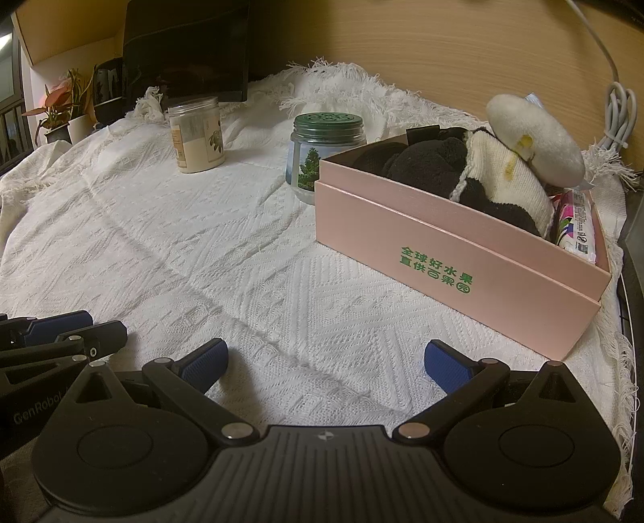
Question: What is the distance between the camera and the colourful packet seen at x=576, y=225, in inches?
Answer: Looks like 4.9 in.

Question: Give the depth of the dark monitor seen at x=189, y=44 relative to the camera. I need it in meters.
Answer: Roughly 0.417 m.

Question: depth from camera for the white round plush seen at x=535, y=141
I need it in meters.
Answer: 0.131 m or so.

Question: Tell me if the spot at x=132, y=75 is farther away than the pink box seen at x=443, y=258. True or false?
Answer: True.

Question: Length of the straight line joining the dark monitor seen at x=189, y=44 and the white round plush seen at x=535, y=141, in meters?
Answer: I get 0.618 m.

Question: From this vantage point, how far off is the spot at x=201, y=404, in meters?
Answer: 0.064 m from the camera.

